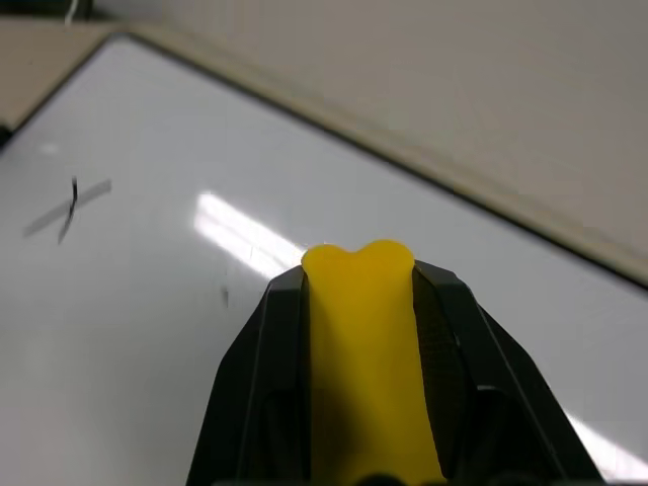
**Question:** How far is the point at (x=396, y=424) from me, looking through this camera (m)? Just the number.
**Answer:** 0.083

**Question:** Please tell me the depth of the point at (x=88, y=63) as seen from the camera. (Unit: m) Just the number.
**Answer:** 0.186

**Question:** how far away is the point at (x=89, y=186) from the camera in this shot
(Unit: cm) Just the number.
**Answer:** 16.6

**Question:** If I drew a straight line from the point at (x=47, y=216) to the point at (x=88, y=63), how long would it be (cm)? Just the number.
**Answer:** 7.7

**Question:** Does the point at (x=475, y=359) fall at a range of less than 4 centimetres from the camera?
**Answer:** Nope.

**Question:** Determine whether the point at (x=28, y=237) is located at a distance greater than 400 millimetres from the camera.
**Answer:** Nope.

